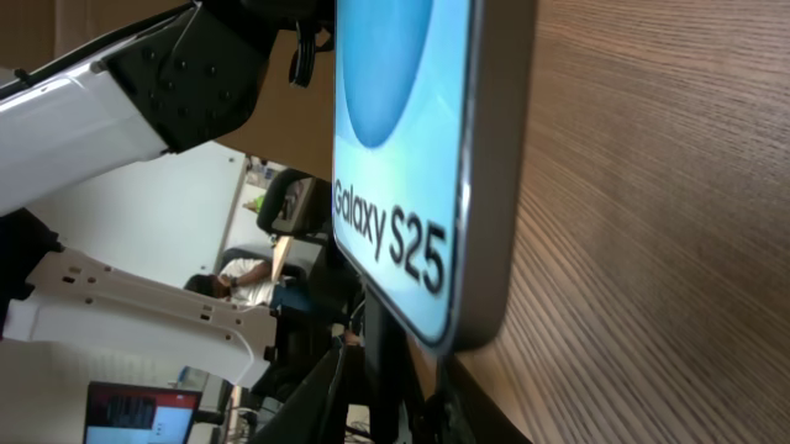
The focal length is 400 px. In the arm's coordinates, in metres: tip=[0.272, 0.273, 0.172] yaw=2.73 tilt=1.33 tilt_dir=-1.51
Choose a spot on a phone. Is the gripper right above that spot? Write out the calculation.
Phone: pixel (435, 56)
Spot straight below the gripper: (781, 428)
Offset right in the image ≈ 0.065 m (measured parallel to the ground, though from here the point appears left of the landing spot)
Offset up in the image ≈ 0.015 m
Image right, in the arm's axes = (cos(yaw), sin(yaw)) = (cos(2.73), sin(2.73)) = (-0.916, 0.400)
Image up, in the arm's axes = (-sin(yaw), cos(yaw)) = (-0.400, -0.916)
Move = offset right × image right + offset up × image up = 0.065 × (-0.916, 0.400) + 0.015 × (-0.400, -0.916) = (-0.066, 0.012) m
Target = tip + move = (0.272, 0.273) + (-0.066, 0.012) = (0.206, 0.285) m
Distance to move = √((-0.066)² + 0.012²) = 0.067 m
Lined up (within 0.02 m)? 0.067 ≥ 0.02, so no
